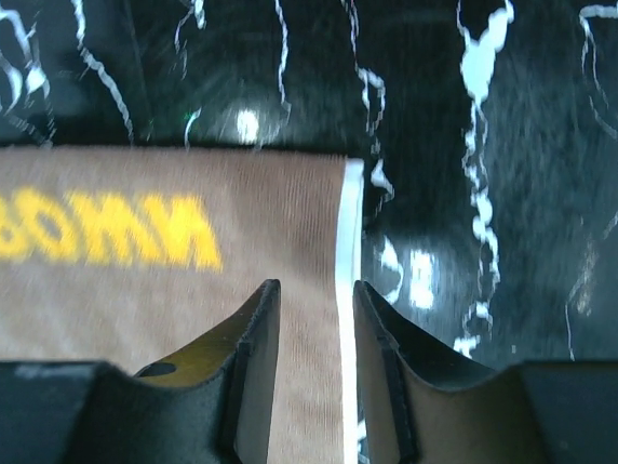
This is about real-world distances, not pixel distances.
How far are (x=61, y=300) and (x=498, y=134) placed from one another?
0.684 ft

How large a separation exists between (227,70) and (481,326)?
146 millimetres

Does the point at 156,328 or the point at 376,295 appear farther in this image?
the point at 156,328

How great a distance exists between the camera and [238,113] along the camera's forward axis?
6.47 inches

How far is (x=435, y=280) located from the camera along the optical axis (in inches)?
6.85

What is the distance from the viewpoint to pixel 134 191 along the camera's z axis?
174mm

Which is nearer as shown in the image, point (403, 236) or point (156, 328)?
point (403, 236)

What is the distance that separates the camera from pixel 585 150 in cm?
14.3

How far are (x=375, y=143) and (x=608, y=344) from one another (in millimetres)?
127

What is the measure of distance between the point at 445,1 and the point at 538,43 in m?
0.033

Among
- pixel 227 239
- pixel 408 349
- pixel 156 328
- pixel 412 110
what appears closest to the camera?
pixel 408 349

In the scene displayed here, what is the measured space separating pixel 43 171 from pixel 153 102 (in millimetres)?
57

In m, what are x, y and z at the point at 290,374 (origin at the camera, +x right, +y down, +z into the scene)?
(-0.009, 0.068, 0.201)

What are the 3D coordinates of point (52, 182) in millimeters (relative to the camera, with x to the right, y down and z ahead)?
(-108, -21, 180)

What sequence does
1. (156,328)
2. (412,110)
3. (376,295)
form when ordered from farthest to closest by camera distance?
(156,328)
(412,110)
(376,295)

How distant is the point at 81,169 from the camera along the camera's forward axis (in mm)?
175

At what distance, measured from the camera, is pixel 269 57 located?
0.154 metres

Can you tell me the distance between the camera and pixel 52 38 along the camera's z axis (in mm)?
168

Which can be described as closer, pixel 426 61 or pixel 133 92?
pixel 426 61

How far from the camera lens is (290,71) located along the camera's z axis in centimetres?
15.4

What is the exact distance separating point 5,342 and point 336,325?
0.597 feet

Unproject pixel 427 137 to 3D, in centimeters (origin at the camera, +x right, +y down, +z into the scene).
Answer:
(4.3, -3.4, 15.3)

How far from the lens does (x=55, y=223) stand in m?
0.188
